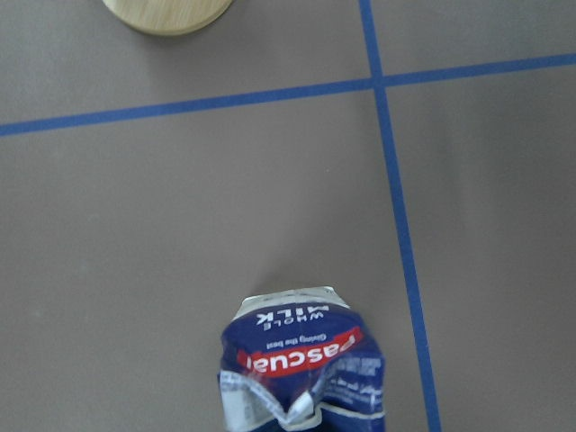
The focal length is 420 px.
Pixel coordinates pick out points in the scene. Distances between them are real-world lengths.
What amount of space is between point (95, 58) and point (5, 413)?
1.002 ft

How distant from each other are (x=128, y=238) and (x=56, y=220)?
6.2cm

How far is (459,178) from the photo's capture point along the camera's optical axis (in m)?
0.357

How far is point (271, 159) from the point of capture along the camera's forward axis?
0.357 meters

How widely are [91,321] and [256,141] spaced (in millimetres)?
203

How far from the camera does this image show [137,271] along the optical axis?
348 mm

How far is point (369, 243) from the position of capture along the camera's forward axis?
1.155 ft

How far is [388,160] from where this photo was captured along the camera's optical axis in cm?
35.8

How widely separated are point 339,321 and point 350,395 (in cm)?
5.2

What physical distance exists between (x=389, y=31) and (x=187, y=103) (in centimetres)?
18.7

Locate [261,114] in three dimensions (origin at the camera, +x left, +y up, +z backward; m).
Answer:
(0.023, 0.089, -0.359)

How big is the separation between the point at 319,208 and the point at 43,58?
10.74 inches

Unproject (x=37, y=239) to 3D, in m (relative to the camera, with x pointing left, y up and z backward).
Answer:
(0.210, -0.018, -0.349)

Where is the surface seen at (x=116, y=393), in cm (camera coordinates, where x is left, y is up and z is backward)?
(14.0, -14.3, -34.0)

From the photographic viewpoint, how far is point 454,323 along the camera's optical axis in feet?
1.140

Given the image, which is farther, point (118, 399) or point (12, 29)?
point (12, 29)

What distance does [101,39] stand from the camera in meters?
0.364

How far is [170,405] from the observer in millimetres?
340

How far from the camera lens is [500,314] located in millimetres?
348

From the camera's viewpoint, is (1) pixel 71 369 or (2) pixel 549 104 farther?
(2) pixel 549 104
